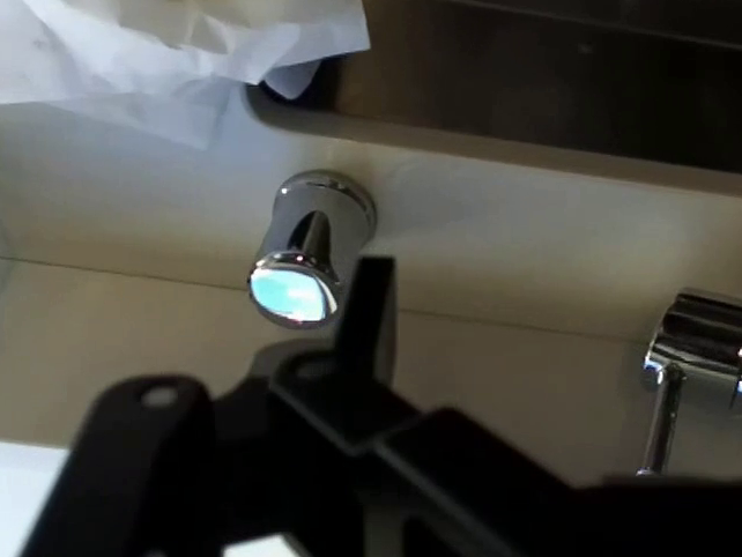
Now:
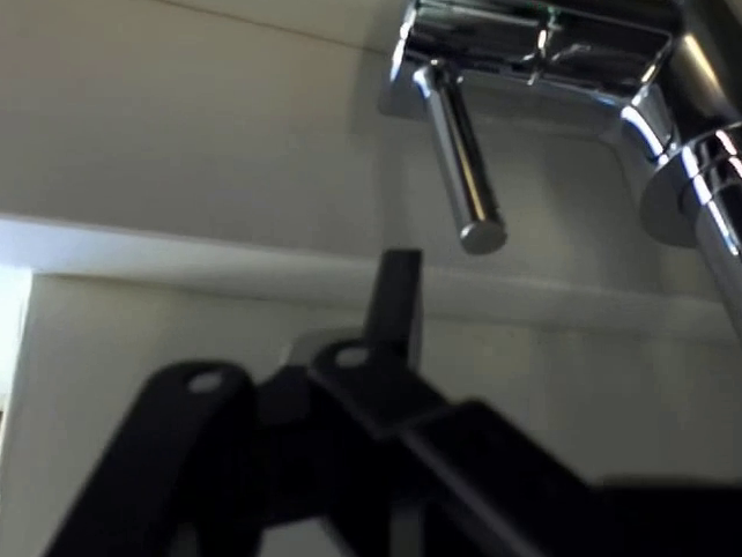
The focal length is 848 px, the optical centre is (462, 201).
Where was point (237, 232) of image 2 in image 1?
hidden
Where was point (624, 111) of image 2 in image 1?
out of view
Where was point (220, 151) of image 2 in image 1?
[553, 432]
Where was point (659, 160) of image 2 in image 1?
out of view
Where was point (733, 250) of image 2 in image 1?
out of view
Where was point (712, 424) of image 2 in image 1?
out of view
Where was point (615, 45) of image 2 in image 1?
out of view
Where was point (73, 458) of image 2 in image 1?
out of view
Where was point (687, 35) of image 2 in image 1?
out of view
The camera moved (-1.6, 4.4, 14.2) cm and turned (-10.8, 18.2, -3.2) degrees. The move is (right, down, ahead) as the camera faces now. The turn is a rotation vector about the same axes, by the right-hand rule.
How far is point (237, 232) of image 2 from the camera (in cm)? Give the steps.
Match in image 1: hidden, so can't triangulate
Estimated depth ~ 23.3 cm
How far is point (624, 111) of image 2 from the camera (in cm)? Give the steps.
Match in image 1: out of view, so can't triangulate
Estimated depth ~ 24.0 cm
